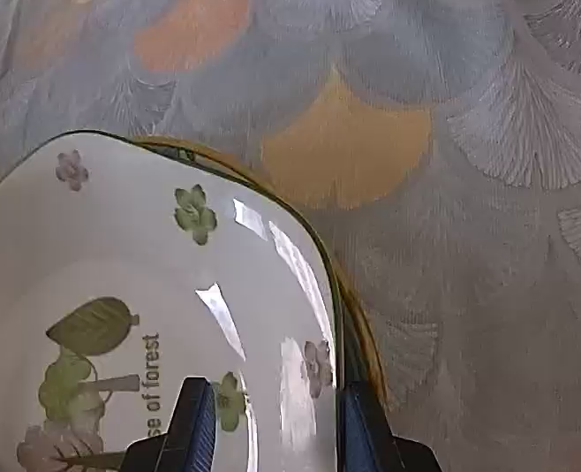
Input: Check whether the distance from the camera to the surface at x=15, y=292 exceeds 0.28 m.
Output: No.
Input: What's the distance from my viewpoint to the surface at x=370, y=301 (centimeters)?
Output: 15.9 cm.
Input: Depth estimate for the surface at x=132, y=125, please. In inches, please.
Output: 8.6 in.
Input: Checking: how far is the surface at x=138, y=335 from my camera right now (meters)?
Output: 0.164 m.
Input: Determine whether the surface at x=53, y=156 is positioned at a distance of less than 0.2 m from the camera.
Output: Yes.
